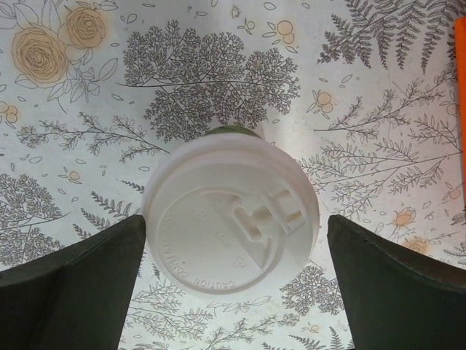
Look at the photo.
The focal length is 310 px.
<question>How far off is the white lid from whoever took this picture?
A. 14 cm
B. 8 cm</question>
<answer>A.</answer>
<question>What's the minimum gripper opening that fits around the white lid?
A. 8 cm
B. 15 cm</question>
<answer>A.</answer>
